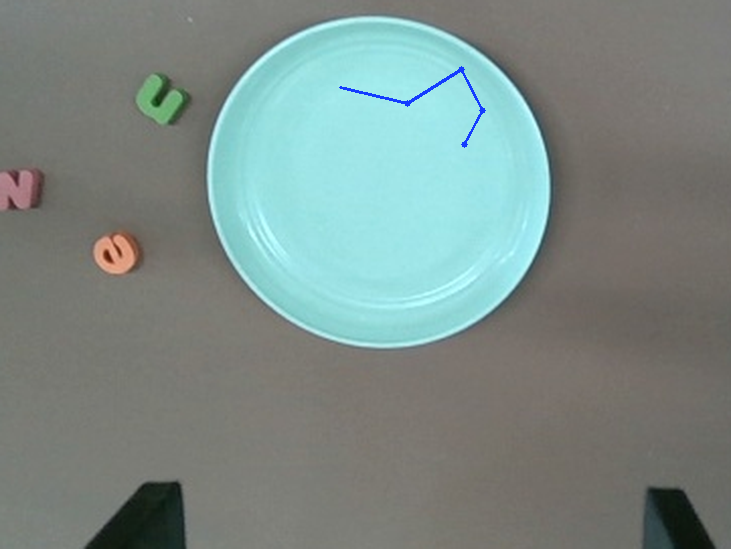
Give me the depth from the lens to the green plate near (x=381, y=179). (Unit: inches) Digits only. 18.6
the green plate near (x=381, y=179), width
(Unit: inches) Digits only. 7.8
